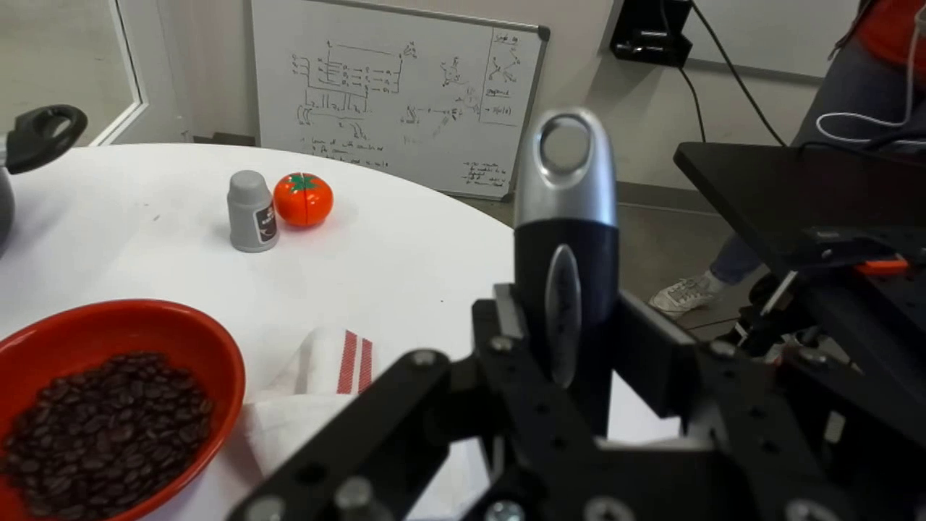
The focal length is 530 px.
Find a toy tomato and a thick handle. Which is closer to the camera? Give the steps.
Toy tomato: at (304, 197), depth ≈ 52.5 cm
Thick handle: at (49, 127), depth ≈ 41.4 cm
Depths: 41.4 < 52.5
Closer: thick handle
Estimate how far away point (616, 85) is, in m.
1.946
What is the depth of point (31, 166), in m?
0.399
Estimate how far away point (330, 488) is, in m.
0.082
